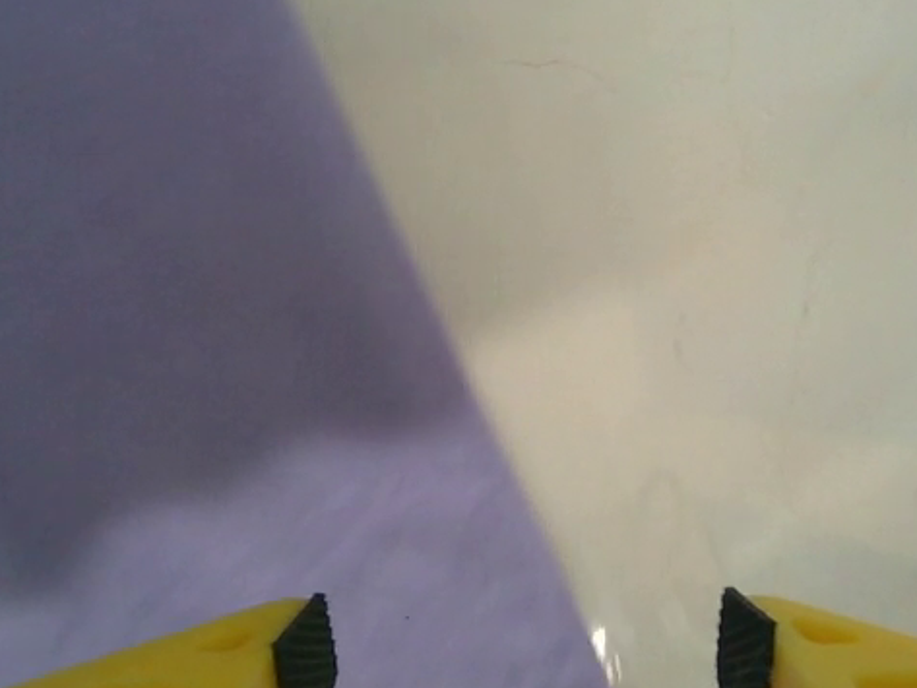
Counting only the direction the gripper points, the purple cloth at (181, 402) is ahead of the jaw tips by 4cm.
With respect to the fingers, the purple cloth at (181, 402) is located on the left.
